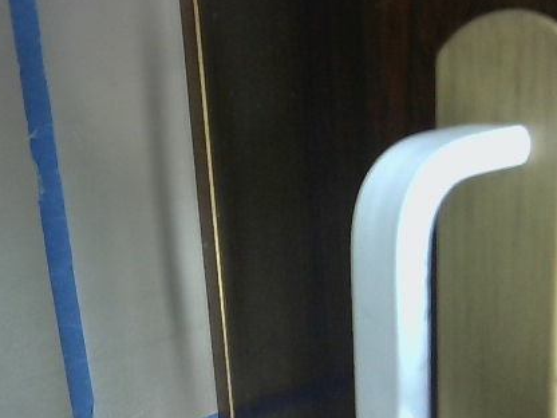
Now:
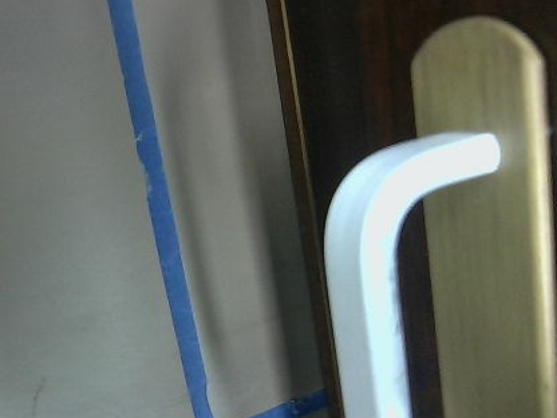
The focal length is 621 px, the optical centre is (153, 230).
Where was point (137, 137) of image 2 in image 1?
[31, 134]
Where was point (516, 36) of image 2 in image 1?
moved
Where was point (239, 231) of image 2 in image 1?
[137, 243]
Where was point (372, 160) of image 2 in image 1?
moved
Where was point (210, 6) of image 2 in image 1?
[120, 1]
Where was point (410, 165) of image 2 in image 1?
moved
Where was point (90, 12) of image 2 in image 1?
out of view
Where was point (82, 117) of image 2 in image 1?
out of view
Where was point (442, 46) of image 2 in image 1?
moved
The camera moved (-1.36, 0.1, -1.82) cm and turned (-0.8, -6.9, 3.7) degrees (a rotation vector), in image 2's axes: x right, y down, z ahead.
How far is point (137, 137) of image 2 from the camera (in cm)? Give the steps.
In image 1: (31, 134)
Lens distortion: small
Corrected for the turn = (31, 134) rotated by (0.8, 6.9, -3.7) degrees = (101, 132)
Disparity in x = 101 - 137 = -36 px
Pixels from centre = 101 - 153 = -52 px
Depth = (focal length * move right - pixels from centre * move ahead) / disparity = (621 * (-1.36) - (-52) * (-1.82)) / (-36) = (-844.56 - 94.64) / (-36) = -939.2 / (-36) = 26.1 cm
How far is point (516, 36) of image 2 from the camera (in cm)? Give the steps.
In image 1: it moved, so can't triangulate
Estimated depth ≈ 14.7 cm
